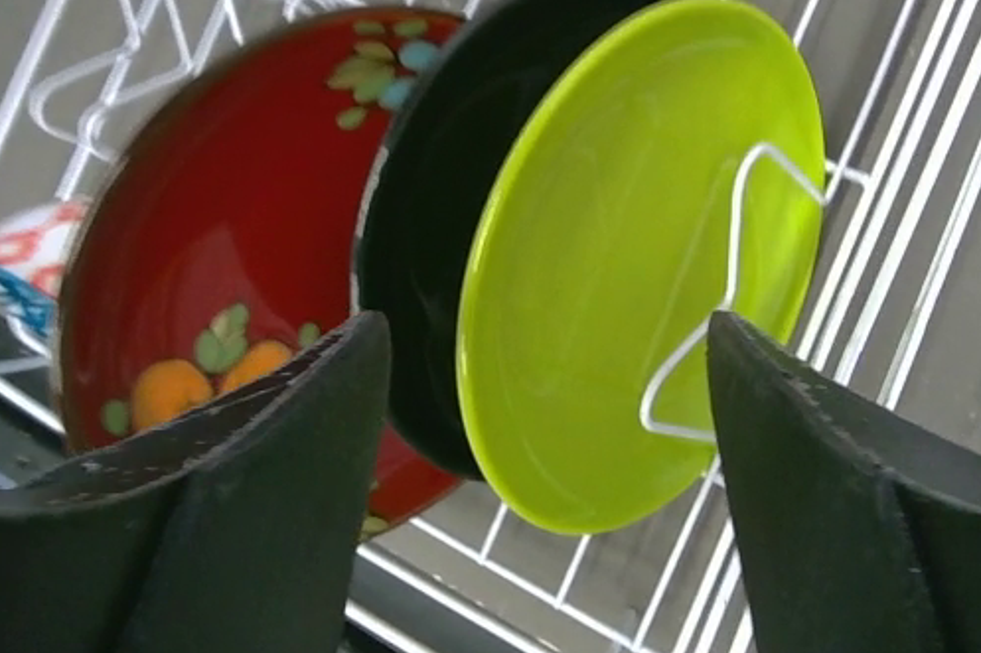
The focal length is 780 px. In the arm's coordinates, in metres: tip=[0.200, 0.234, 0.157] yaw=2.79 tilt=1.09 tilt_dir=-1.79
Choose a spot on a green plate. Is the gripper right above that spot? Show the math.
Green plate: pixel (626, 257)
Spot straight below the gripper: (598, 342)
Gap right in the image ~ 0.007 m
Gap up in the image ~ 0.021 m
Image right, in the arm's axes = (cos(yaw), sin(yaw)) = (cos(2.79), sin(2.79)) = (-0.939, 0.344)
Image up, in the arm's axes = (-sin(yaw), cos(yaw)) = (-0.344, -0.939)
Move = gap right * image right + gap up * image up = 0.007 * (-0.939, 0.344) + 0.021 * (-0.344, -0.939) = (-0.014, -0.017) m
Goal = tip + move = (0.200, 0.234) + (-0.014, -0.017) = (0.186, 0.217) m
Length of the move = sqrt((-0.014)**2 + (-0.017)**2) = 0.022 m
Lined up (within 0.02 m)? 0.022 >= 0.02, so no
